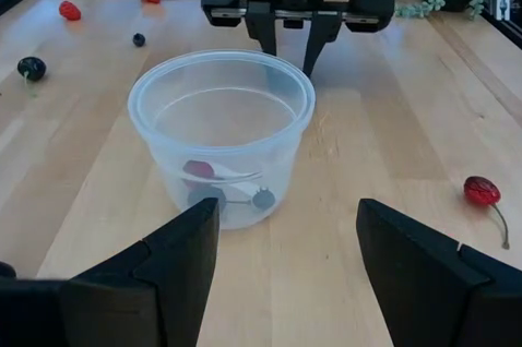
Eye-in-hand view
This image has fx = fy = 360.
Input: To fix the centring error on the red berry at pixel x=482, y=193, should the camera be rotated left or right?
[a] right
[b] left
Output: [a]
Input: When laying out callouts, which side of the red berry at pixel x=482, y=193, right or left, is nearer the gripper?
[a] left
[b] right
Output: [a]
